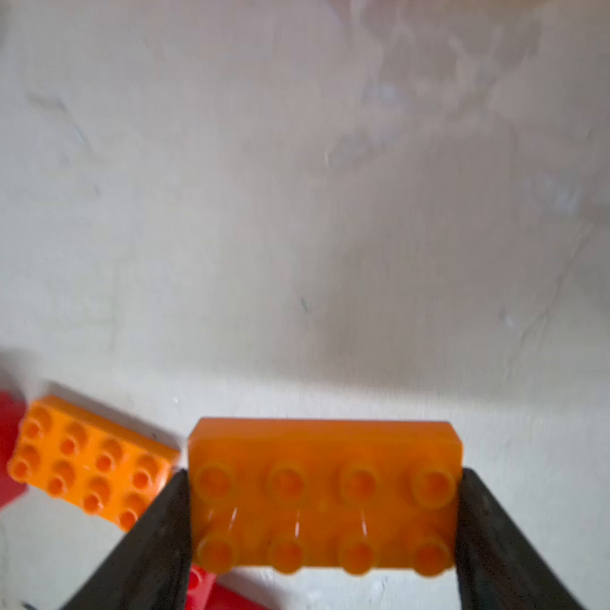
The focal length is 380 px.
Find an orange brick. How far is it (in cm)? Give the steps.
Position in the image: (305, 493)
Edge pixels: (191, 495), (457, 499)
Size in pixels = sqrt((457 - 191)**2 + (499 - 495)**2) = 266 px
Actual size ~ 6.0 cm
Depth = focal length * actual size / size in pixels = 380 * 6.0 / 266 = 8.6 cm
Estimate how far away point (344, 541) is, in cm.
8.7
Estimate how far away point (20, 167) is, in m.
0.164
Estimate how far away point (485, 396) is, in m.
0.149
